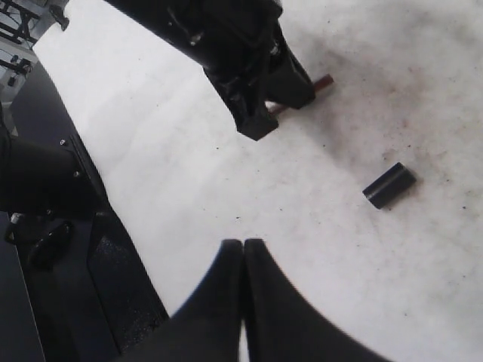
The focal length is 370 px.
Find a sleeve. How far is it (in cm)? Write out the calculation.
Location: (389, 185)
Edge pixels: (369, 202), (409, 170)
Apparent size = √((409 - 369)² + (202 - 170)²) = 51 px
Physical size ≈ 3.5 cm
Depth = focal length · physical size / apparent size = 370 · 3.5 / 51 = 25.4 cm
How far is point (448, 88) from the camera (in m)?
0.268
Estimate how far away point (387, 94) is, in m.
0.292
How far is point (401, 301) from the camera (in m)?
0.255
